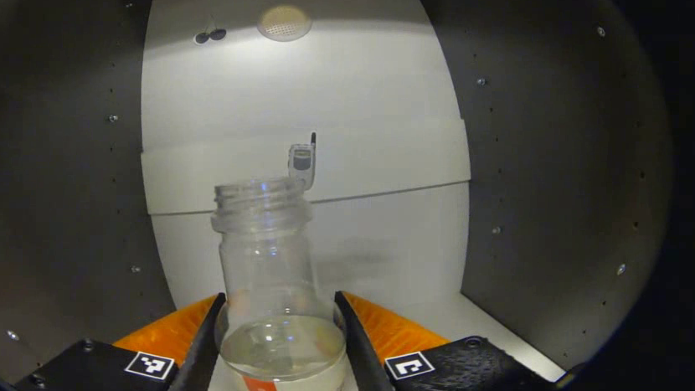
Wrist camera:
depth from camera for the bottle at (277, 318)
about 0.090 m
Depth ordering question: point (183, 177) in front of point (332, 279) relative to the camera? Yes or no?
yes
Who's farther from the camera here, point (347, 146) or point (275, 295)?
point (347, 146)
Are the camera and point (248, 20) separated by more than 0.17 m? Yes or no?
yes
